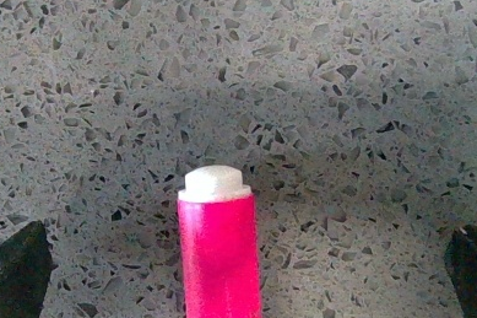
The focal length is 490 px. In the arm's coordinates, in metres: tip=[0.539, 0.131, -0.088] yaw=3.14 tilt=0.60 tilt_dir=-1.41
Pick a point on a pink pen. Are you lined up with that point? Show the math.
Pink pen: at (215, 203)
Spot straight below the gripper: (238, 238)
Gap right in the picture ~ -0.005 m
Gap up in the picture ~ 0.008 m
Picture right, in the arm's axes = (cos(yaw), sin(yaw)) = (cos(3.14), sin(3.14)) = (-1.000, 0.002)
Picture up, in the arm's axes = (-sin(yaw), cos(yaw)) = (-0.002, -1.000)
Move = gap right * picture right + gap up * picture up = -0.005 * (-1.000, 0.002) + 0.008 * (-0.002, -1.000) = (0.005, -0.008) m
Goal = tip + move = (0.539, 0.131) + (0.005, -0.008) = (0.544, 0.123) m
Distance to move = sqrt(0.005**2 + (-0.008)**2) = 0.009 m
Lined up (within 0.02 m)? 0.009 < 0.02, so yes
